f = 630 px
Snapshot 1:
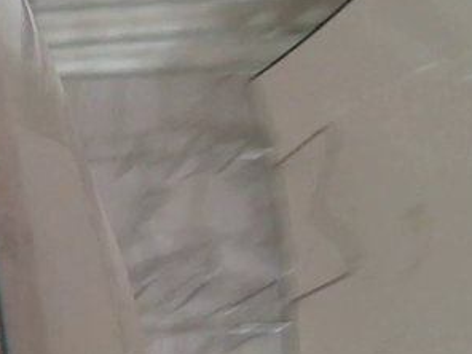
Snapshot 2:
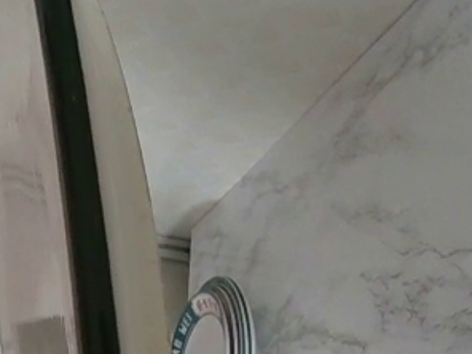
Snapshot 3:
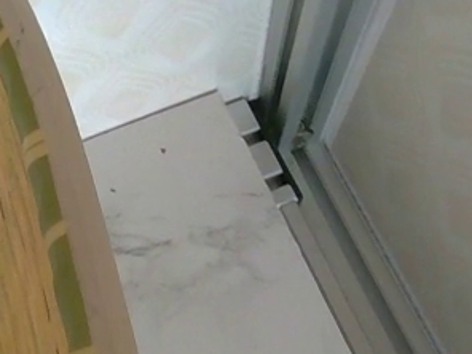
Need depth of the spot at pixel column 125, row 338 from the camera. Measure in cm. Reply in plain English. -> Its depth is about 7.0 cm.
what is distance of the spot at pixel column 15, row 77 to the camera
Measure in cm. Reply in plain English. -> The camera is 8.3 cm from the spot at pixel column 15, row 77.
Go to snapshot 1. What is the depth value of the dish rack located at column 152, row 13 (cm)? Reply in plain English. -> About 38.6 cm from the camera.
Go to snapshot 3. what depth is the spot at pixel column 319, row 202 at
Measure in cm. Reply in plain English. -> I'd say 36.5 cm.
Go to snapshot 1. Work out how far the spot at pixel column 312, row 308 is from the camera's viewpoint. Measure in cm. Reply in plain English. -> About 33.6 cm.
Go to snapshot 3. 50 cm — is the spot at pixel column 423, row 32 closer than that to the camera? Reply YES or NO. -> YES
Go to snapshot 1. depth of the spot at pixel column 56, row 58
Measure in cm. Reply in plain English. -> Approximately 41.0 cm.
